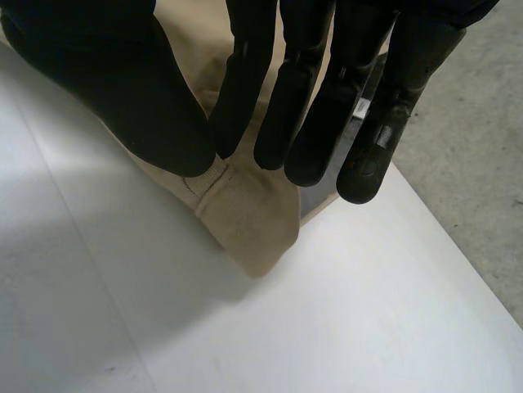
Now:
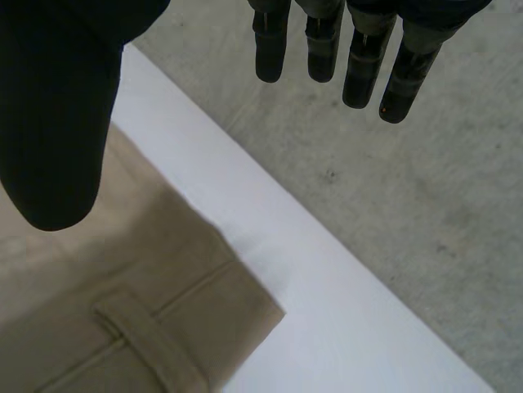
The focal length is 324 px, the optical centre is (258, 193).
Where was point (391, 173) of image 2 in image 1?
[480, 120]
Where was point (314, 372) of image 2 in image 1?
[376, 272]
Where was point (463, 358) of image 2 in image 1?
[512, 313]
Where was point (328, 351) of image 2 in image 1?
[389, 262]
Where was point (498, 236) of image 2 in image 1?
out of view
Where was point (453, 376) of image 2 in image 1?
[499, 323]
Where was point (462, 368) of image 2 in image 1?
[509, 321]
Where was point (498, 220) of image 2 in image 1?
out of view
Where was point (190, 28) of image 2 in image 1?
out of view
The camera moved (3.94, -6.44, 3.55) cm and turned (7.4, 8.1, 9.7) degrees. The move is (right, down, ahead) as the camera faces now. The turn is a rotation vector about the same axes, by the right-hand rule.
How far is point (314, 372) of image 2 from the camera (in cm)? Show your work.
Match in image 1: (376, 272)
Lens distortion: small
Without the rotation = (376, 272) rotated by (-7.4, -8.1, -9.7) degrees = (345, 296)
Disparity in y = 296 - 372 = -76 px
Pixels from centre = 296 - 193 = 103 px
Depth = (focal length * move down - pixels from centre * move ahead) / disparity = (324 * (-6.44) - 103 * 3.55) / (-76) = (-2086.56 - 365.65) / (-76) = -2452.21 / (-76) = 32.3 cm
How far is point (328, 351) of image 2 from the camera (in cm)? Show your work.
Match in image 1: (389, 262)
Lens distortion: small
Without the rotation = (389, 262) rotated by (-7.4, -8.1, -9.7) degrees = (354, 283)
Disparity in y = 283 - 351 = -68 px
Pixels from centre = 283 - 193 = 90 px
Depth = (focal length * move down - pixels from centre * move ahead) / disparity = (324 * (-6.44) - 90 * 3.55) / (-68) = (-2086.56 - 319.5) / (-68) = -2406.06 / (-68) = 35.4 cm
